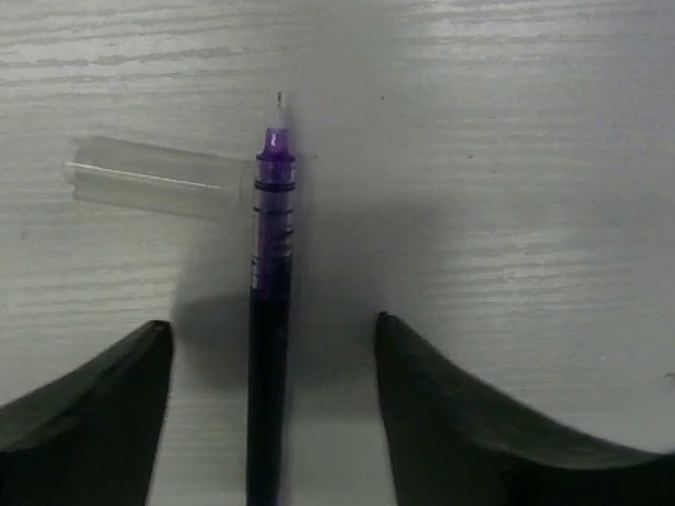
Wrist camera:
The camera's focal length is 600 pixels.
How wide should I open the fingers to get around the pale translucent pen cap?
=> 15 millimetres.
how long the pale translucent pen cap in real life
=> 46 millimetres.
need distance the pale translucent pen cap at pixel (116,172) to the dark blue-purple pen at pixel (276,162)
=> 40 millimetres.
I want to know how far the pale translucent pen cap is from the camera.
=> 143 millimetres.
